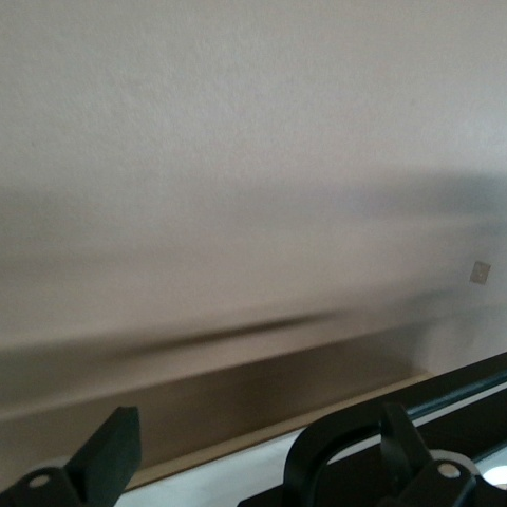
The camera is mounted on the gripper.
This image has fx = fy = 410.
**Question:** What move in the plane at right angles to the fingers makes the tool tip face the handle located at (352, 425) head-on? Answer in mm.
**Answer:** 41 millimetres to the right and 20 millimetres down.

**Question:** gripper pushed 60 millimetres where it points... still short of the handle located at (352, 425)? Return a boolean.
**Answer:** False

